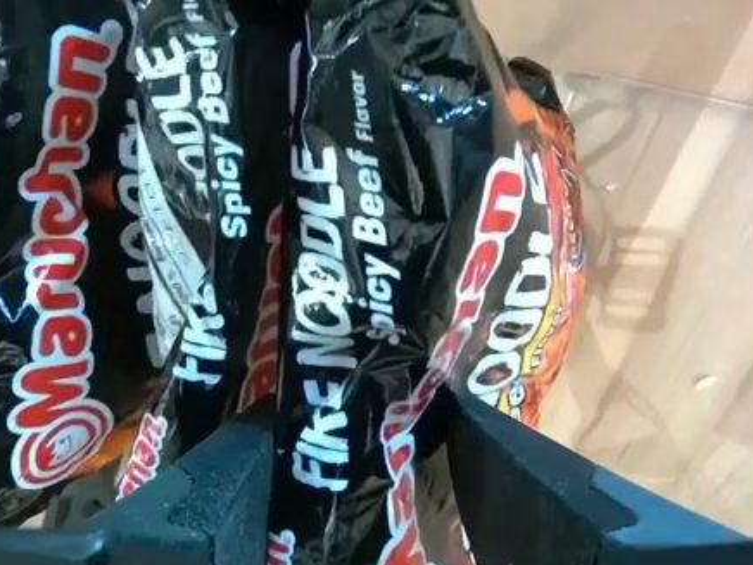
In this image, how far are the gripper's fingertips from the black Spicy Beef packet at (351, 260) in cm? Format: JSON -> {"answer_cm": 4.1}
